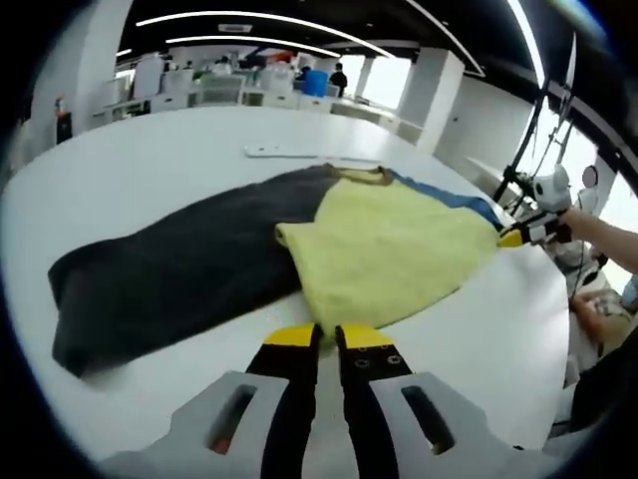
depth to the garment located at 379,250 (inches): 7.6
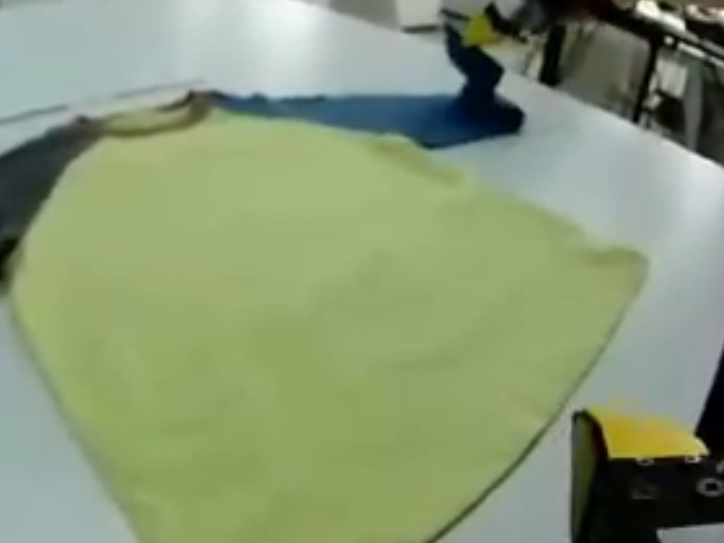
depth to the point at 474,249 (inches): 14.7
